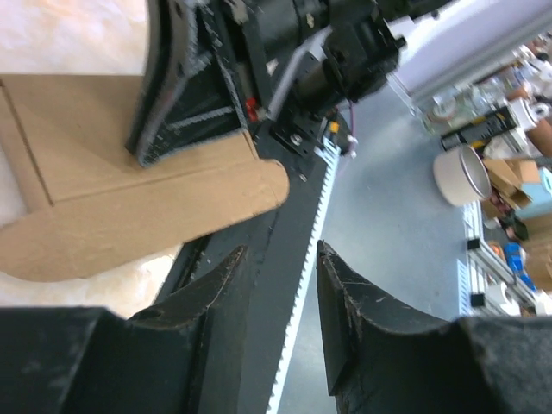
Measure the sideways offset of the cardboard at x=104, y=211 from the jaws. In millimetres, please. A rough figure will do. Roughly 114 millimeters to the left for the cardboard at x=104, y=211.
Along the approach direction, how far must the gripper still advance to reach the cardboard at x=104, y=211? In millimetres, please. A rough figure will do. 53 millimeters or so.
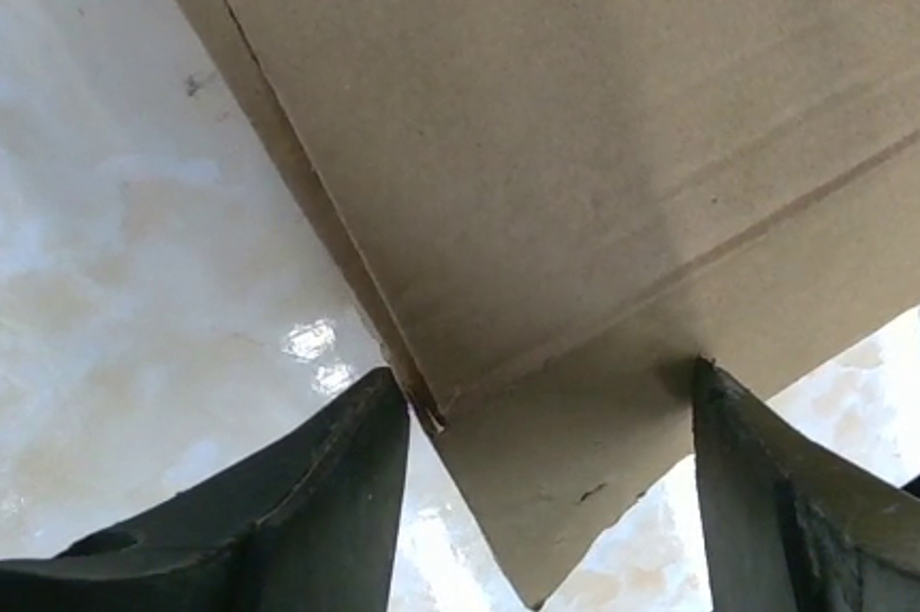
Measure the sideways offset of the cardboard at x=658, y=67 from the jaws. In millimetres, please. A rough figure will do. Roughly 16 millimeters to the right for the cardboard at x=658, y=67.
Along the approach direction, how far must the gripper still advance to reach the cardboard at x=658, y=67? In millimetres, please. A rough figure will do. 25 millimeters or so.
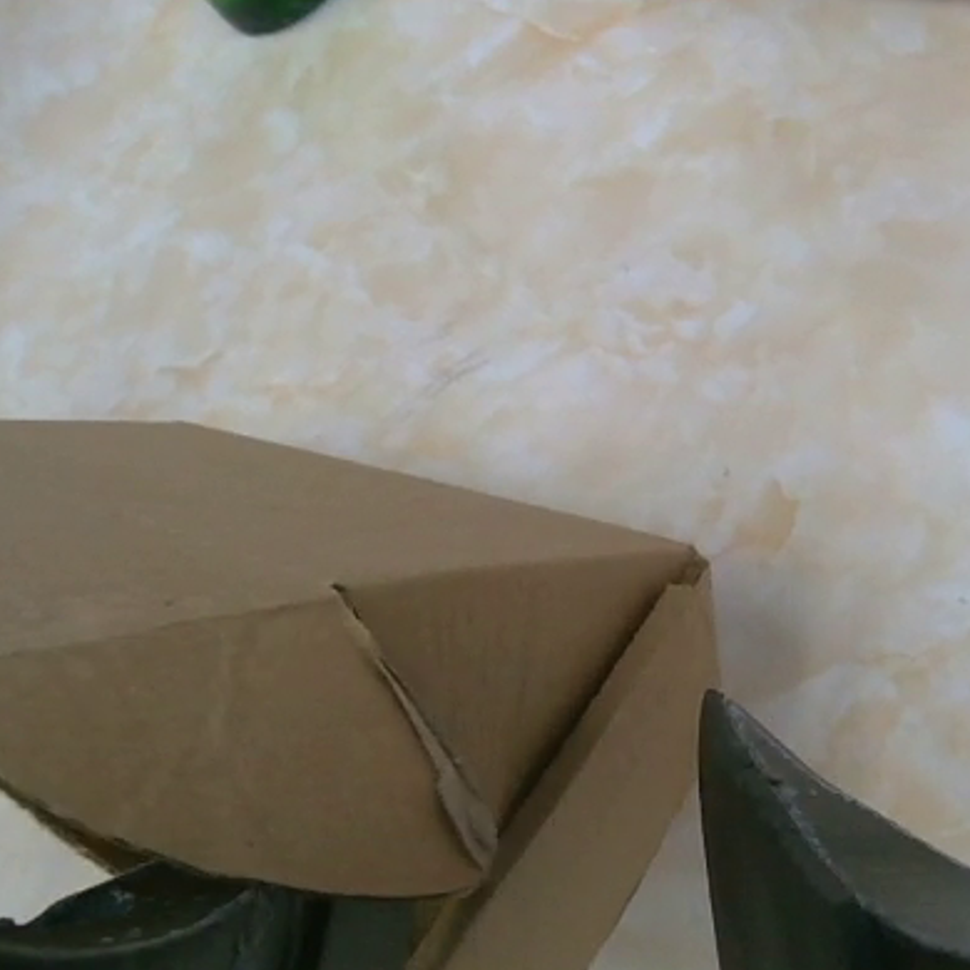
Measure the sideways offset of the cardboard at x=235, y=655 from the jaws. In millimetres, please. A rough figure will do. Roughly 32 millimeters to the left for the cardboard at x=235, y=655.
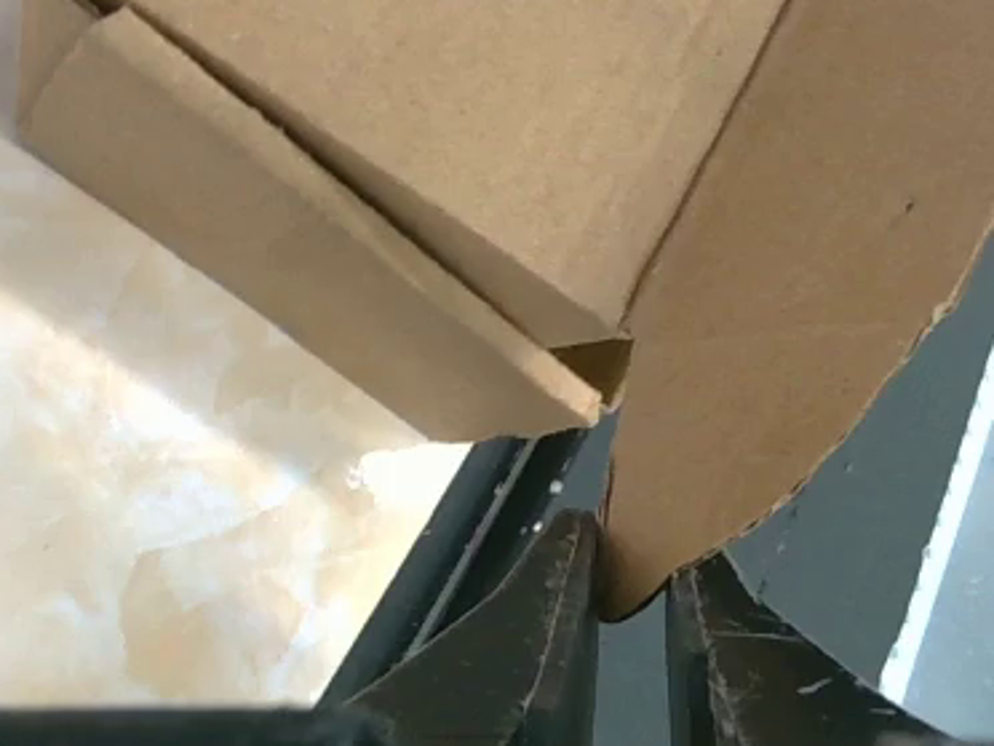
Measure the sideways offset of the box at x=565, y=84 from the jaws. In millimetres, please. A rough figure will do. Roughly 10 millimeters to the left for the box at x=565, y=84.
